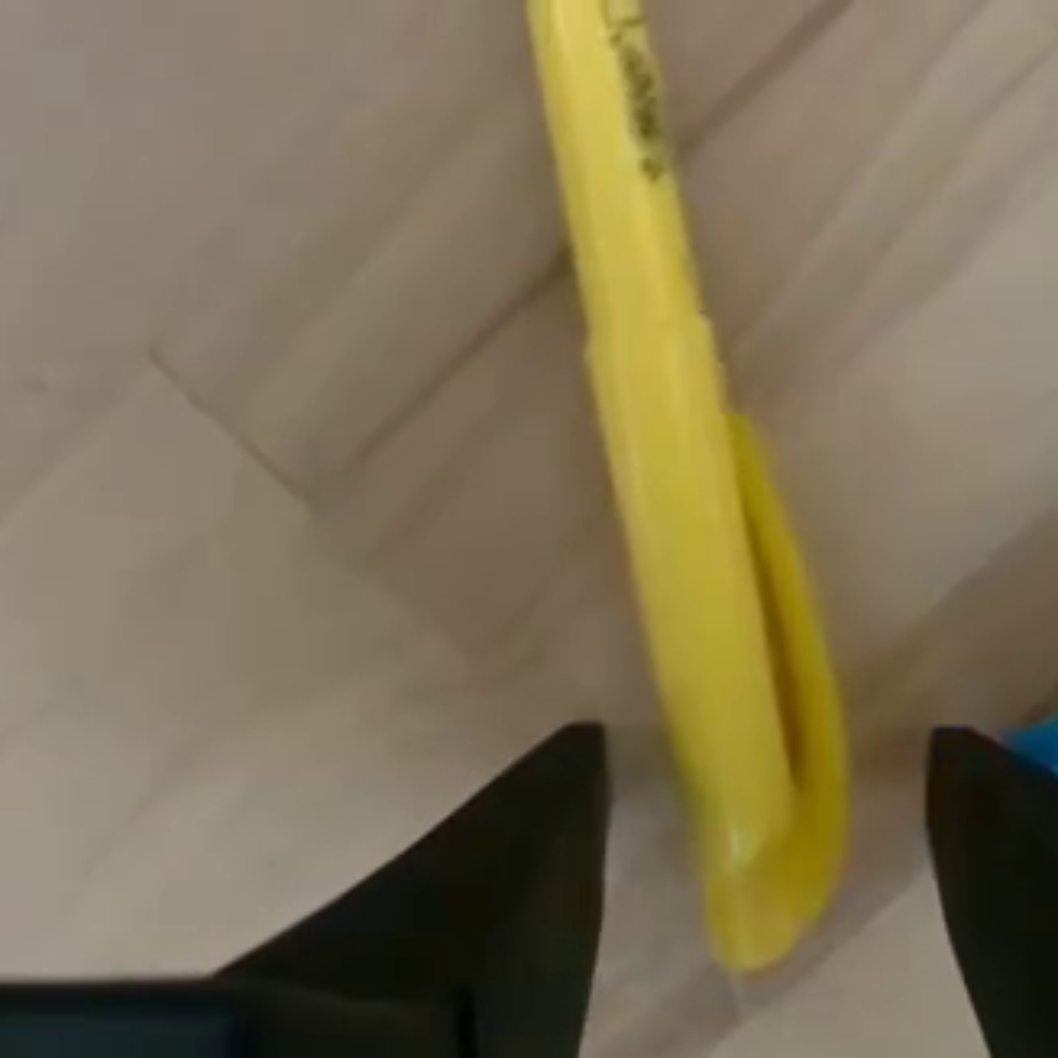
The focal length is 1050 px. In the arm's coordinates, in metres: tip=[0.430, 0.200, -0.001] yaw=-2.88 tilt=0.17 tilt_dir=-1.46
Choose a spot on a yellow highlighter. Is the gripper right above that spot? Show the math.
Yellow highlighter: at (736, 645)
Where the gripper would land: (758, 764)
Error right in the picture ≈ -0.005 m
Error up in the picture ≈ 0.017 m
Picture right, in the arm's axes = (cos(yaw), sin(yaw)) = (cos(-2.88), sin(-2.88)) = (-0.966, -0.259)
Picture up, in the arm's axes = (-sin(yaw), cos(yaw)) = (0.259, -0.966)
Move = error right × picture right + error up × picture up = -0.005 × (-0.966, -0.259) + 0.017 × (0.259, -0.966) = (0.009, -0.015) m
Target = tip + move = (0.430, 0.200) + (0.009, -0.015) = (0.439, 0.185) m
Distance to move = √(0.009² + (-0.015)²) = 0.017 m
Lined up (within 0.02 m)? 0.017 < 0.02, so yes
